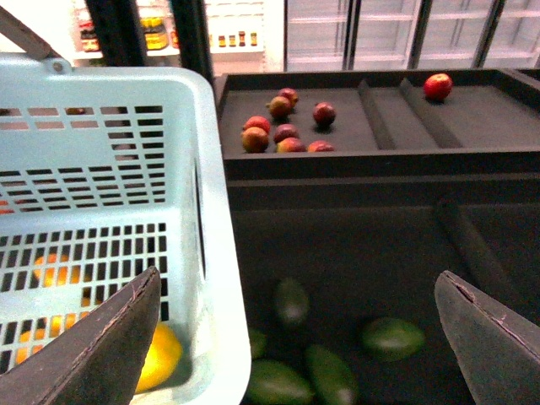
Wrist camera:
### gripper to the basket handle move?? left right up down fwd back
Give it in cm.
left by 19.5 cm / up by 5.7 cm / forward by 20.1 cm

